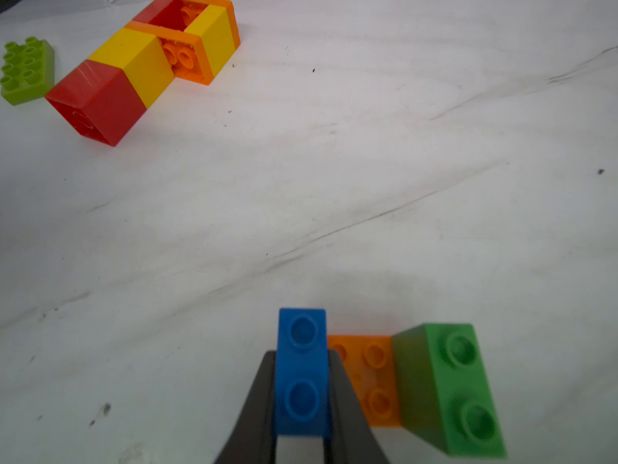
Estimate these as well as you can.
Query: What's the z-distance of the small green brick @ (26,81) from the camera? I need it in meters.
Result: 0.204 meters
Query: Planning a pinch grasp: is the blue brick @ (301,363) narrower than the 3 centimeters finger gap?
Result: yes
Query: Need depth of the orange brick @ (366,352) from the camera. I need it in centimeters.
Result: 10.2 centimeters
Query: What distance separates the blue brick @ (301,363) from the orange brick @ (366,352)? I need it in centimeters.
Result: 3.7 centimeters
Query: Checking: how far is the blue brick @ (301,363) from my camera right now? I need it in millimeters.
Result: 76 millimeters
